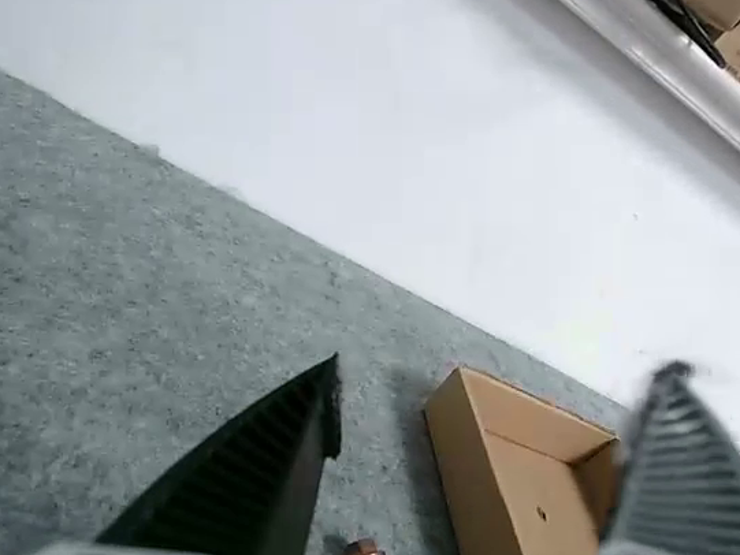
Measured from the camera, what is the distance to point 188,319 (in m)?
0.338

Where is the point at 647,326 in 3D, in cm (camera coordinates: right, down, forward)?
(25.0, 4.4, 56.2)

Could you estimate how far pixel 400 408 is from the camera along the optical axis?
0.393 m

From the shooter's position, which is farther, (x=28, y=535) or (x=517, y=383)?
(x=517, y=383)

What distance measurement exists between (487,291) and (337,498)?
0.909 feet

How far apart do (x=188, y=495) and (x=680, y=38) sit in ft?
1.392

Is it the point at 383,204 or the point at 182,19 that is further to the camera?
the point at 383,204

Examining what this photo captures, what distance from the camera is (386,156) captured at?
462 mm

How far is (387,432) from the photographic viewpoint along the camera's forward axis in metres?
0.366

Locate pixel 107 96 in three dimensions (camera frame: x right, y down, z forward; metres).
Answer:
(-0.181, -0.125, 0.426)

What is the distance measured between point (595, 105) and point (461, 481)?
283 mm

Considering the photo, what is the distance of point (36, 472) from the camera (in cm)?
22.4

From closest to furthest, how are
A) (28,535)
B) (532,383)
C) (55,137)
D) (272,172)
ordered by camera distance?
(28,535) → (55,137) → (272,172) → (532,383)

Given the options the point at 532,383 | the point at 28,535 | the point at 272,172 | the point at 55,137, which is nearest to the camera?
the point at 28,535

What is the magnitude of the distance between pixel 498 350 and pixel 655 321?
147 millimetres

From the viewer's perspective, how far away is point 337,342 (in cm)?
40.7

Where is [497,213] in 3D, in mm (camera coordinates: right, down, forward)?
(101, -51, 494)

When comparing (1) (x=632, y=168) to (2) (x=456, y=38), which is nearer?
(2) (x=456, y=38)

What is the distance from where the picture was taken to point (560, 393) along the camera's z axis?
1.815 ft

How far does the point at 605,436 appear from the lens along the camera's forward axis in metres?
0.445

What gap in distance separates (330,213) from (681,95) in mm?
264

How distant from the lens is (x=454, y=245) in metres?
0.508

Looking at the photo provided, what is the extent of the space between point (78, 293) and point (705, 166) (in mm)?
445
